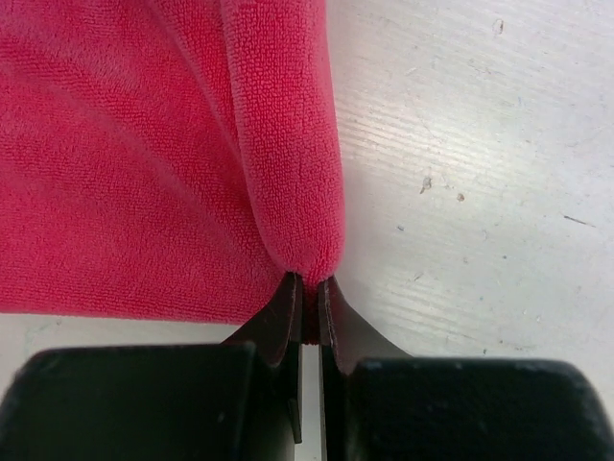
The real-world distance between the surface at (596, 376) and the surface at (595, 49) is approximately 13.6 cm.
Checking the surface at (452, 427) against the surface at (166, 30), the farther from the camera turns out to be the surface at (166, 30).
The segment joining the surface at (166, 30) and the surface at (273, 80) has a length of 4.9 cm.
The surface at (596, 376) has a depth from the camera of 16.4 cm.
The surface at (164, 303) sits 15.3 cm from the camera.
